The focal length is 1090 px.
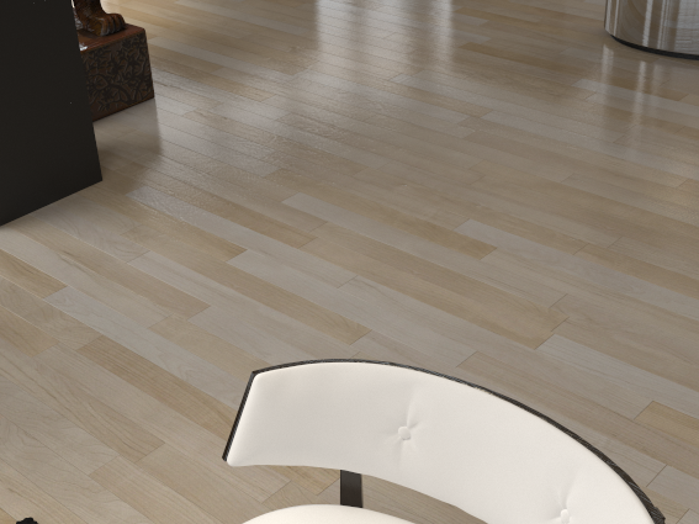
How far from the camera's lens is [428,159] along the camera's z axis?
405 centimetres

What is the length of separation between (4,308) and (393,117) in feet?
5.96

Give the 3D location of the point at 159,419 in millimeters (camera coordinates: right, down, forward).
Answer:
(-488, 406, 2776)

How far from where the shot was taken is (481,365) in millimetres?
2930

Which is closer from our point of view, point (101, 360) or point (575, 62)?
point (101, 360)

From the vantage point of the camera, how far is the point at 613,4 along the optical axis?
4.97 m

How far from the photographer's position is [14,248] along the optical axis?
11.8 feet

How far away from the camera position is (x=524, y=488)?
5.48 feet

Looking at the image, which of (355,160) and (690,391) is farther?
(355,160)

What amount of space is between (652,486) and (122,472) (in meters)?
1.25

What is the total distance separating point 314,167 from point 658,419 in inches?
69.3

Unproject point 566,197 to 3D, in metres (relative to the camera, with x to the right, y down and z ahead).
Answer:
(0.74, -0.22, 3.75)

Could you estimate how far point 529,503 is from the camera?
1.67 metres

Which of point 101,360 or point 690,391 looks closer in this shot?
point 690,391

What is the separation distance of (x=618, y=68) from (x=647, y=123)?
597mm

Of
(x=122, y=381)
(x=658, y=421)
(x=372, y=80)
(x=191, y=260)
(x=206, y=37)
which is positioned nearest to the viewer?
(x=658, y=421)

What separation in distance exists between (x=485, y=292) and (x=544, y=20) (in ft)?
8.27

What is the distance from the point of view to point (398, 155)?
4.09m

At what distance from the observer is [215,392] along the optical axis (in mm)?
2867

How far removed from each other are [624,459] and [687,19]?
2.73 meters

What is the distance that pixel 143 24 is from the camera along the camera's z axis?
555cm

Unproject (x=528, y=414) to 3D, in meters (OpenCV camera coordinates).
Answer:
(0.28, 0.24, 1.69)

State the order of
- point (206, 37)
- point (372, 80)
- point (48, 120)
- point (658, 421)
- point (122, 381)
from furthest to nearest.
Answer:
point (206, 37)
point (372, 80)
point (48, 120)
point (122, 381)
point (658, 421)
